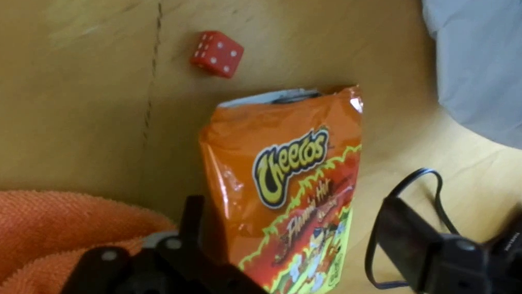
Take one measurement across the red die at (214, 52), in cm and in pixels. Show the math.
True size ~ 1.9 cm
Opposite edges: (197, 45), (239, 63)
Apparent size = sqrt((239 - 197)**2 + (63 - 45)**2) = 46 px
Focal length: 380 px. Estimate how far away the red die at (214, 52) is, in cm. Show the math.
Distance = focal length * true size / apparent size = 380 * 1.9 / 46 = 15.7 cm
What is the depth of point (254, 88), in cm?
18.7
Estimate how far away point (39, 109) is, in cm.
14.5
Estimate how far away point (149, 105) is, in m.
0.17
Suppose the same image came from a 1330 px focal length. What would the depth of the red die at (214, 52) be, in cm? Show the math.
Distance = focal length * true size / apparent size = 1330 * 1.9 / 46 = 54.9 cm
